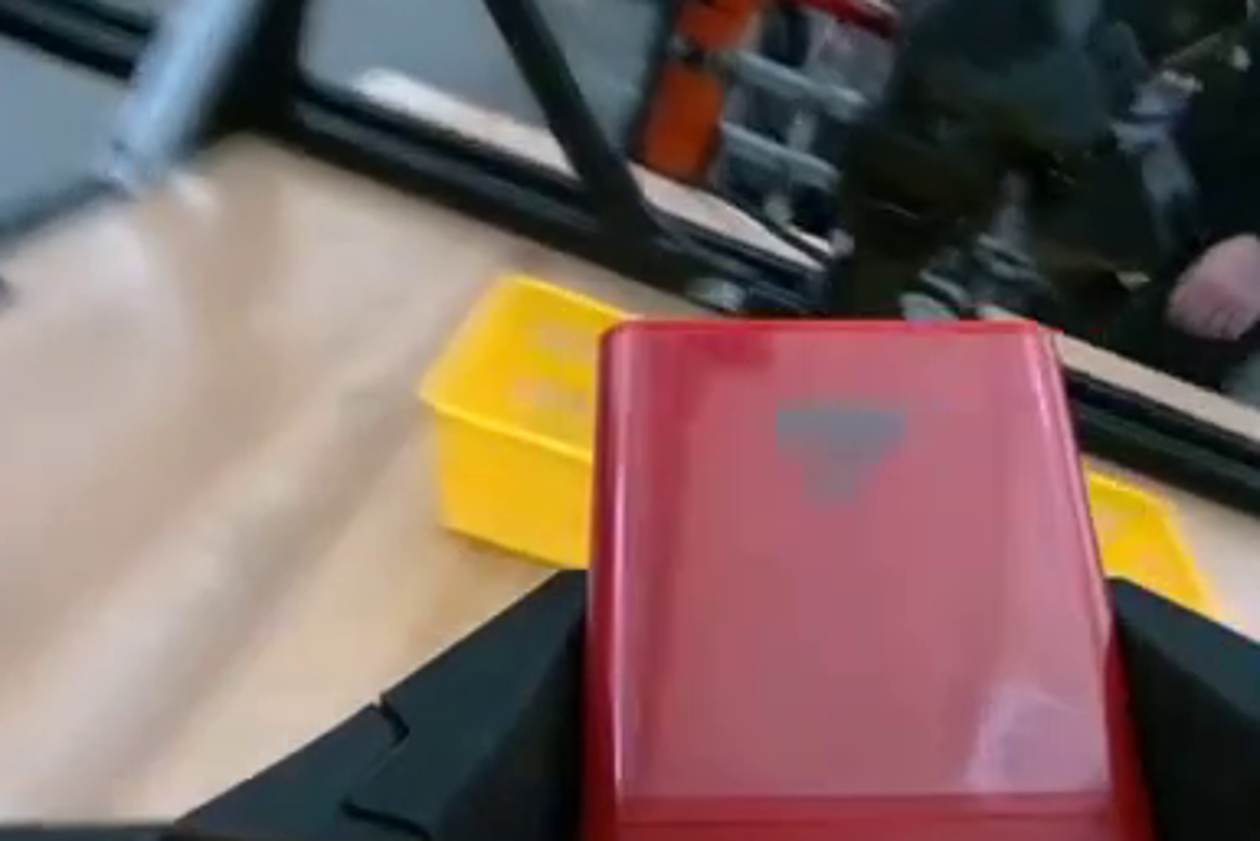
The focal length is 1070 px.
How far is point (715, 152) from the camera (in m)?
2.526
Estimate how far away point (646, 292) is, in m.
0.581
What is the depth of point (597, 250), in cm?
58.8
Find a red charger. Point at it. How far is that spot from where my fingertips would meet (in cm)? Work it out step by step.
Where the fingertips would meet: pixel (833, 612), depth ≈ 10.9 cm
Red charger: pixel (865, 790), depth ≈ 7.9 cm
Ahead = object depth - fingertip depth = 7.9 - 10.9 = -3.0 cm
Right of the fingertips ≈ 0.0 cm
Down from the fingertips ≈ 0.8 cm
Distance = √(ahead² + right² + down²) = √((-3.0)² + 0.0² + 0.8²) = 3.1 cm
